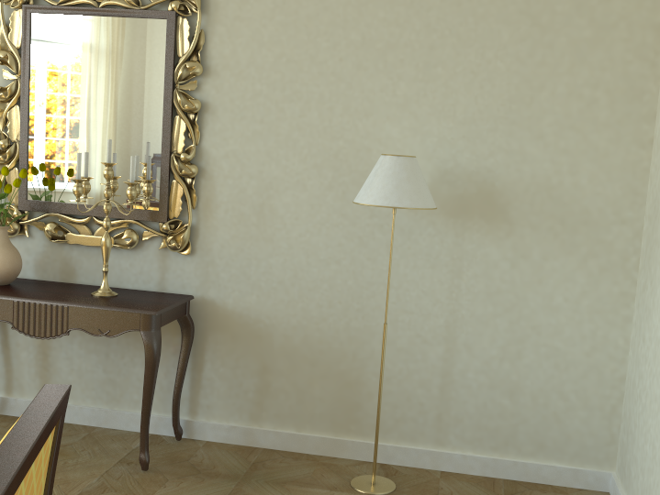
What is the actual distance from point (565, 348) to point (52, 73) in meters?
2.91

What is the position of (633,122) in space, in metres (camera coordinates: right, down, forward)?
(1.40, -0.58, 3.74)

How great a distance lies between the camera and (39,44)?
13.7 ft

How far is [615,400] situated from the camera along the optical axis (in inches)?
153

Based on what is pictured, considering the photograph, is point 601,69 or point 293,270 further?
point 293,270

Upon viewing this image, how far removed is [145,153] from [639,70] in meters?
2.41

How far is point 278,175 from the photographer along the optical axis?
13.4 ft

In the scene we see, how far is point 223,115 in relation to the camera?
4097mm

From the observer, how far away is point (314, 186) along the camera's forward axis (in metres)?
4.05

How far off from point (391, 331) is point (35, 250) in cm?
194

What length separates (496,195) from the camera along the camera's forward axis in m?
3.89

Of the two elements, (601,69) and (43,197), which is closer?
(601,69)

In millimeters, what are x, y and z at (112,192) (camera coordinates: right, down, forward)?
(-1111, -283, 4190)

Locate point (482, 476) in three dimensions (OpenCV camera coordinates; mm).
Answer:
(757, 1138, 4016)

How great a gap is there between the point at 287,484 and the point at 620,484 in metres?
1.55

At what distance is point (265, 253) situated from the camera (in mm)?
4128

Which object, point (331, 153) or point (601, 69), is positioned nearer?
point (601, 69)

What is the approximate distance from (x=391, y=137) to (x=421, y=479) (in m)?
1.67

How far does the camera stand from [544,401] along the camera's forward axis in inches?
155

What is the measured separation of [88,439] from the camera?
4.18m

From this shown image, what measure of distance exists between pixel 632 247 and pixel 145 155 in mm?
2427
